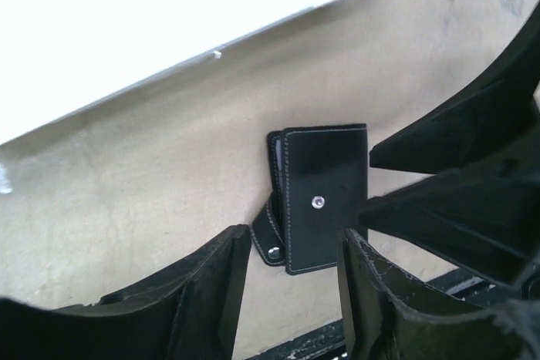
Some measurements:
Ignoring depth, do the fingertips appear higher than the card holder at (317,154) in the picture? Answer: No.
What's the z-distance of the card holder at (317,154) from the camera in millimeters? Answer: 227 mm.
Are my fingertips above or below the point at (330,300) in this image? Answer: Above.
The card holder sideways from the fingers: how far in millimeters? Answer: Right by 13 mm.
